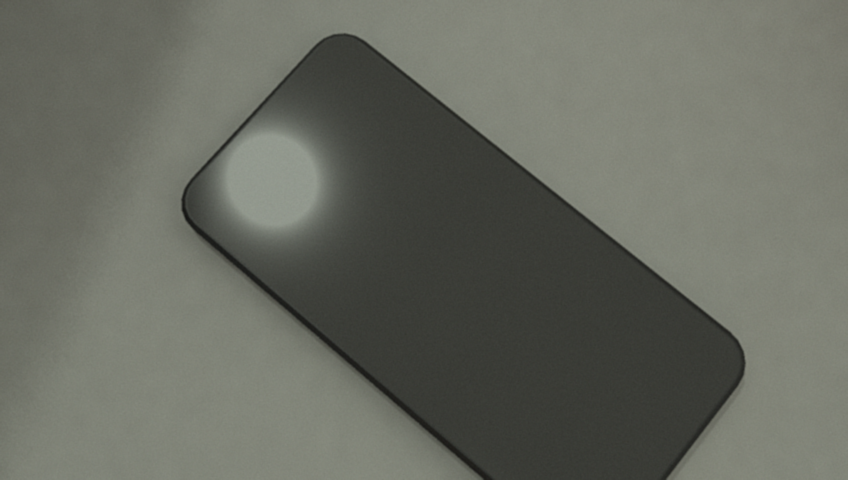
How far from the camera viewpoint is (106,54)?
27.1 cm

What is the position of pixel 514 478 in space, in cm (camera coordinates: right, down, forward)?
(2.3, 6.0, 23.8)

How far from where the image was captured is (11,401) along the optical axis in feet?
0.821

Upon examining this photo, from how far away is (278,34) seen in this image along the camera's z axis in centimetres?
27.2

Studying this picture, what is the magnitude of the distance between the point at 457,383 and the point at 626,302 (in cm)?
4.9

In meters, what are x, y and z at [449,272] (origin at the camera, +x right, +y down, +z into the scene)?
(0.007, 0.009, 0.249)

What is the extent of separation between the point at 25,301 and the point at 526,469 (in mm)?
141

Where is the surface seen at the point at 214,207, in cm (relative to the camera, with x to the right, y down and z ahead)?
(-5.6, -0.9, 25.3)

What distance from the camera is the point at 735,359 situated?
24.4 cm

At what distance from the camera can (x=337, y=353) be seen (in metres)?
0.246

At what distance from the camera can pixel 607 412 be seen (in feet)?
0.792

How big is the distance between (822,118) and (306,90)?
145mm

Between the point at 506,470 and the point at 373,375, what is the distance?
0.136 feet

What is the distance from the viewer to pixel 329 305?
24.7 centimetres

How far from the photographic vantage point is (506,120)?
10.49 inches

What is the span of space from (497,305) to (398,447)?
45mm

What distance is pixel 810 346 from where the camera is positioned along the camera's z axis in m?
0.253

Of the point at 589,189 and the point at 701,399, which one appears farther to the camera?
the point at 589,189
